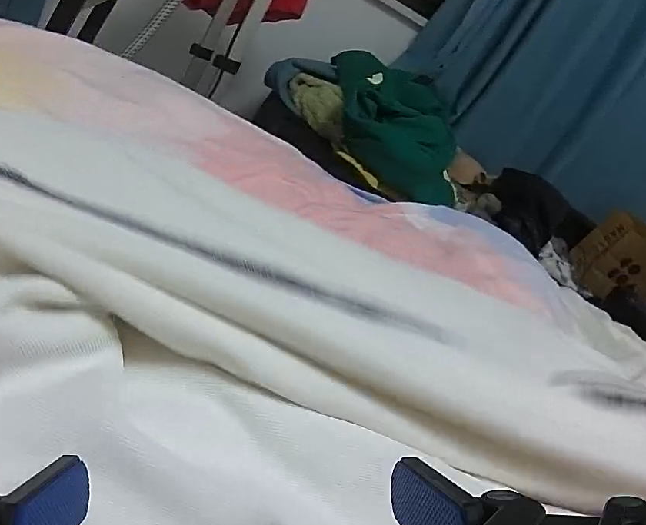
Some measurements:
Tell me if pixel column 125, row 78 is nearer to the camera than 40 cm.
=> no
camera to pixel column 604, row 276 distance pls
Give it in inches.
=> 73.3 in
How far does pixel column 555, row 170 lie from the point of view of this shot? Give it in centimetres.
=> 194.7 cm
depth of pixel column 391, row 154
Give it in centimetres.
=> 139.2 cm
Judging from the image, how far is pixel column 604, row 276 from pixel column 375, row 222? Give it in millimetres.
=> 1612 mm
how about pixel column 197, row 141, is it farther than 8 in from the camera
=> yes
